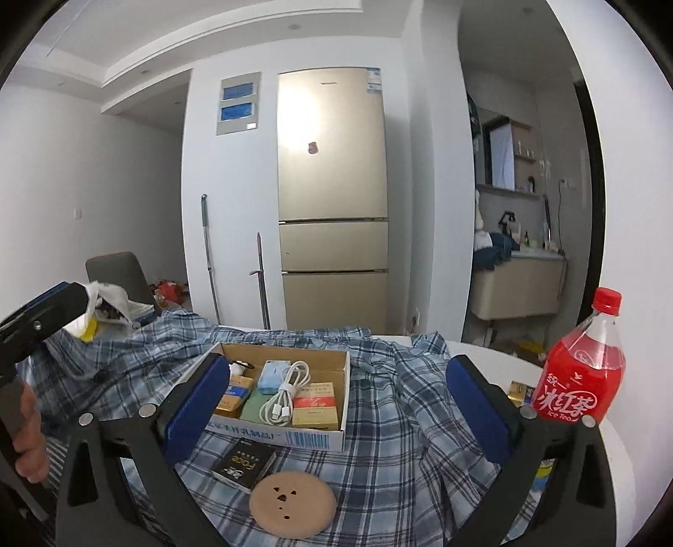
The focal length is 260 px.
> Range to the plaid shirt at 386,420 in m?
0.31
> what depth is the black box at 243,465 at
In m, please.
0.21
> Of the two, the spot at 535,269 and the spot at 131,213, which one is farther back?
spot at 131,213
> Estimate the distance from the camera to the spot at 459,453. In m, please.
0.20
